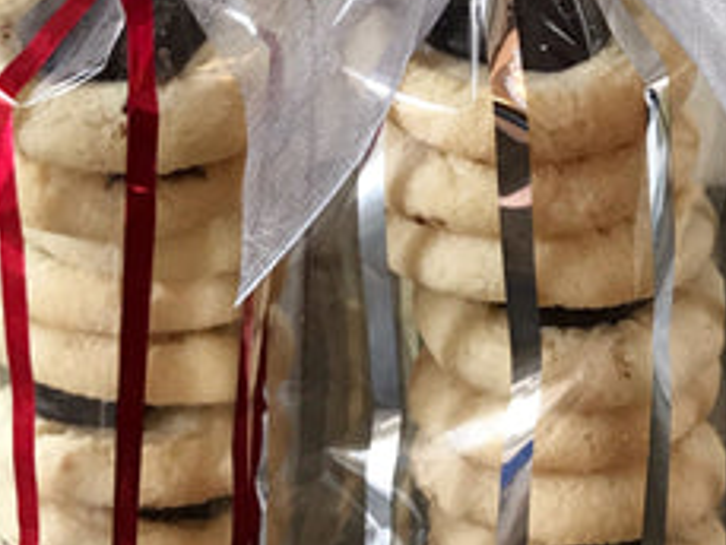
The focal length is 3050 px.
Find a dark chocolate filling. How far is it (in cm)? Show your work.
Position in the image: (537, 14)
Edges: (435, 23), (600, 14)
Size in pixels = sqrt((600 - 435)**2 + (23 - 14)**2) = 165 px
Actual size ~ 2.7 cm
Depth = focal length * actual size / size in pixels = 3050 * 2.7 / 165 = 49.9 cm
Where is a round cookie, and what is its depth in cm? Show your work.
Position in the image: (578, 492)
Edges: (420, 486), (721, 492)
Size in pixels = sqrt((721 - 420)**2 + (492 - 486)**2) = 301 px
Actual size ~ 5.0 cm
Depth = focal length * actual size / size in pixels = 3050 * 5.0 / 301 = 50.7 cm
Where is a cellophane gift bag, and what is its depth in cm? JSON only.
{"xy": [524, 150], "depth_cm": 49.0}
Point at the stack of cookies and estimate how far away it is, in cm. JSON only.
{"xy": [569, 403], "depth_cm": 49.9}
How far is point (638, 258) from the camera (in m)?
0.500
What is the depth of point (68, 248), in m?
0.510
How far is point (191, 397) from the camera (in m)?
0.519
